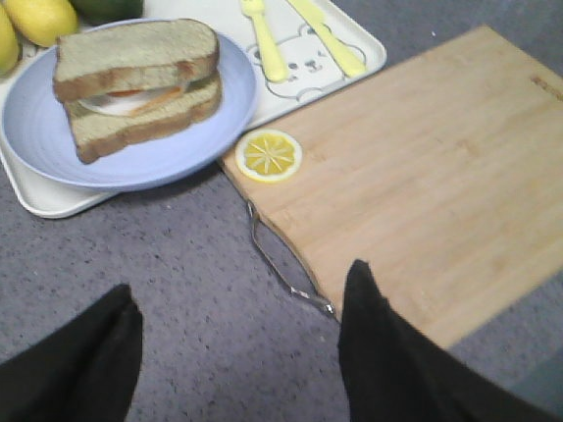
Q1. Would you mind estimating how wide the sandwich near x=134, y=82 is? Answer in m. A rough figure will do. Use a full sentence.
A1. The real-world width of the sandwich near x=134, y=82 is close to 0.15 m.

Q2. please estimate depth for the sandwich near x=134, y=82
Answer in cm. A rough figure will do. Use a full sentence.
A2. The distance between the lens and the sandwich near x=134, y=82 is 39 cm.

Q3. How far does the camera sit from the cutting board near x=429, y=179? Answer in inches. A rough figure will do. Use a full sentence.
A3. The distance between the lens and the cutting board near x=429, y=179 is 16 in.

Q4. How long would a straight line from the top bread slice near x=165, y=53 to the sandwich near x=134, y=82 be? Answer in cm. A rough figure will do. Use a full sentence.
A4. Measured point to point, the top bread slice near x=165, y=53 and the sandwich near x=134, y=82 are 4 cm apart.

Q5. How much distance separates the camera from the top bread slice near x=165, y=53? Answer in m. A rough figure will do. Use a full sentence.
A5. From the lens, the top bread slice near x=165, y=53 is about 0.41 m away.

